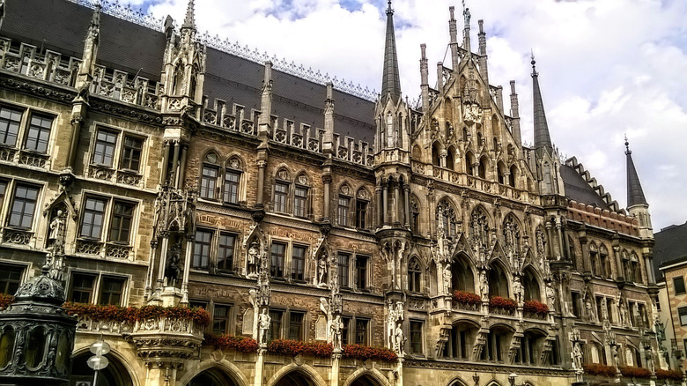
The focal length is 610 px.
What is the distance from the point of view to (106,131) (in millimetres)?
24422

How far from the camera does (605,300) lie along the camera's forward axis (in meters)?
39.5

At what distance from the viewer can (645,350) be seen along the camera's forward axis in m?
39.7

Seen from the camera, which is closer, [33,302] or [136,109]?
[33,302]

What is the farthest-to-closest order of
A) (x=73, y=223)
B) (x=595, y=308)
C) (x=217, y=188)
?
(x=595, y=308) > (x=217, y=188) > (x=73, y=223)

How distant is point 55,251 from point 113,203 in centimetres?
307

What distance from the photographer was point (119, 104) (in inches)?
969

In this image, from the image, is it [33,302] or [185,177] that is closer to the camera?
[33,302]

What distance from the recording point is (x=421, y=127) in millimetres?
34000

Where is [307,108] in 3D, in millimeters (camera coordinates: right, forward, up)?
(-1945, 33031, 4586)

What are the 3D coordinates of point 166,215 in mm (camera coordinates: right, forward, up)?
(-6846, 23484, -871)

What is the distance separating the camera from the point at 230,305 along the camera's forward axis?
2508cm

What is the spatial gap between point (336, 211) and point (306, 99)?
24.8 feet

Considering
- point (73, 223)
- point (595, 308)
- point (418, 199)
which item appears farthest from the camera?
point (595, 308)

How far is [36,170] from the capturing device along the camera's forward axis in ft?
72.9

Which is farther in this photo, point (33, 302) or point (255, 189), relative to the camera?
point (255, 189)

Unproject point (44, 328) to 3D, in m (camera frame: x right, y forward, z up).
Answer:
(-5.32, 10.78, -2.41)

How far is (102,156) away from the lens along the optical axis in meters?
24.1

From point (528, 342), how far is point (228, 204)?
18.7 meters

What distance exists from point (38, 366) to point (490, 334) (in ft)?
83.7

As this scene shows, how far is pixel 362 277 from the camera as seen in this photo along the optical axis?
97.6ft

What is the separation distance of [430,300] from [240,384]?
10.8 meters

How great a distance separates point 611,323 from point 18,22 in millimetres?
37555
